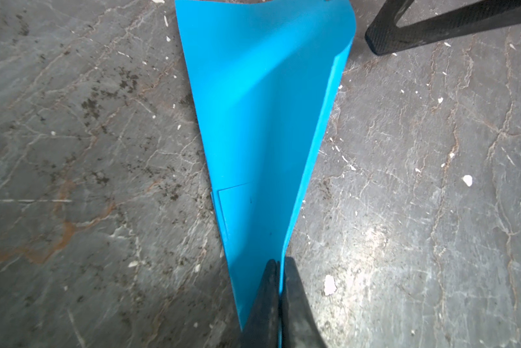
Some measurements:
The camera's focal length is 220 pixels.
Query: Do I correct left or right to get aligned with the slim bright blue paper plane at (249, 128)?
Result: Left, judging by the image.
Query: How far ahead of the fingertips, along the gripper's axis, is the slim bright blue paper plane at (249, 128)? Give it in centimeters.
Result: Approximately 5 centimeters.
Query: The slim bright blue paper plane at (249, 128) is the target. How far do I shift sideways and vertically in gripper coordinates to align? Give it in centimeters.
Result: You'd move 1 centimeter to the left and 5 centimeters up.
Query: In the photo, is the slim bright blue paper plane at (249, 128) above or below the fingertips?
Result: In the photo, the slim bright blue paper plane at (249, 128) is above the fingertips.
